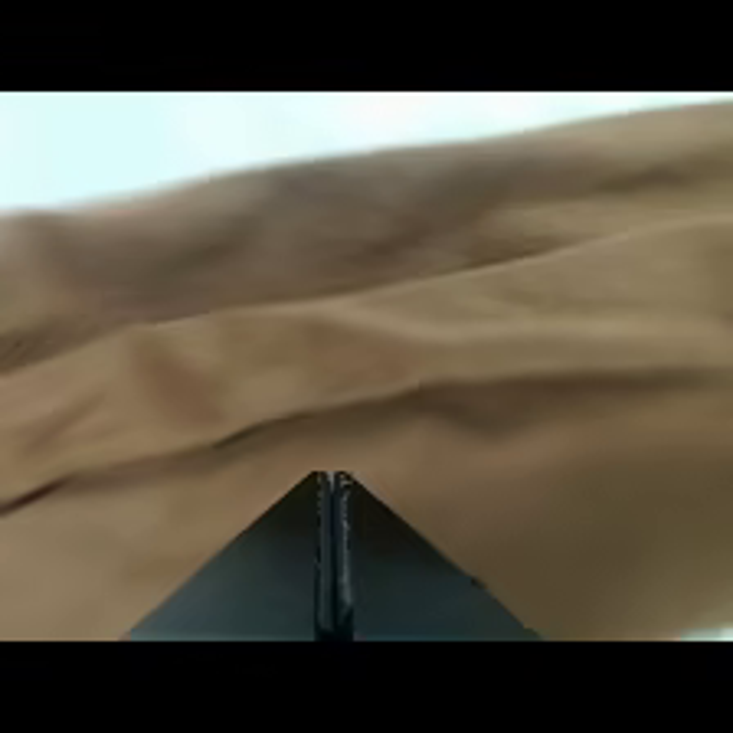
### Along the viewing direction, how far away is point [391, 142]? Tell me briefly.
29.7 cm.

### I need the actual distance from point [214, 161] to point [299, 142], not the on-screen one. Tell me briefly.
approx 3.5 cm

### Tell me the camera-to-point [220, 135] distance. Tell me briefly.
Close to 25.9 cm.

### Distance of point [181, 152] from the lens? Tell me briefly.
It's roughly 24.9 cm from the lens.

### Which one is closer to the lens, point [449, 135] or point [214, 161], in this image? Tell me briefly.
Should be point [214, 161].

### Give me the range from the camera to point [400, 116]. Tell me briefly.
Close to 30.4 cm.

